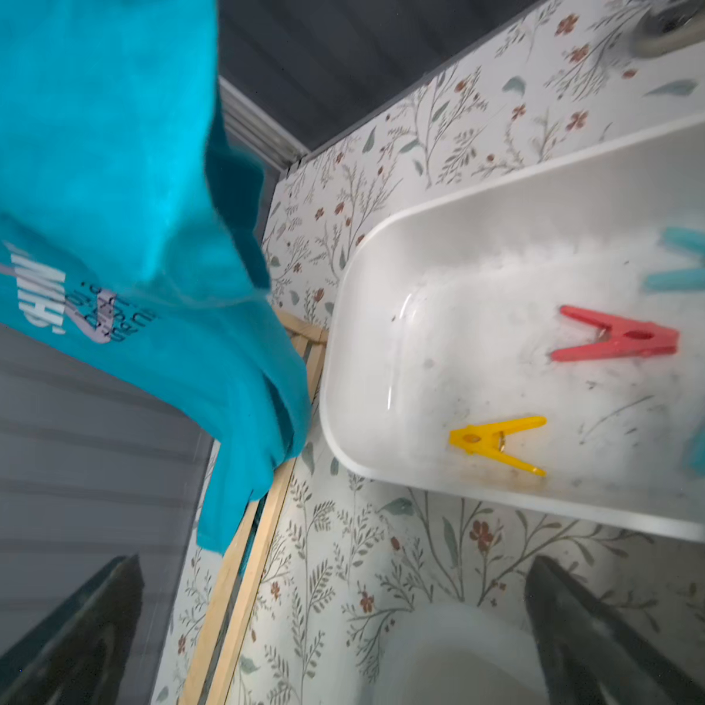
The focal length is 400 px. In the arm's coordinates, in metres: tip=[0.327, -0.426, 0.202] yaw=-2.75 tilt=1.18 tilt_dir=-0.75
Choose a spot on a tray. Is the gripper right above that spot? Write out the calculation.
Tray: at (374, 256)
Where the gripper would land: (581, 588)
Gap right in the picture ≈ -0.052 m
Gap up in the picture ≈ 0.196 m
Picture right, in the arm's axes = (cos(yaw), sin(yaw)) = (cos(-2.75), sin(-2.75)) = (-0.924, -0.382)
Picture up, in the arm's axes = (-sin(yaw), cos(yaw)) = (0.382, -0.924)
Move = gap right × picture right + gap up × picture up = -0.052 × (-0.924, -0.382) + 0.196 × (0.382, -0.924) = (0.123, -0.161) m
New position = tip + move = (0.327, -0.426) + (0.123, -0.161) = (0.450, -0.587) m
Length of the move = √(0.123² + (-0.161)²) = 0.203 m
Lined up (within 0.02 m)? 0.203 ≥ 0.02, so no
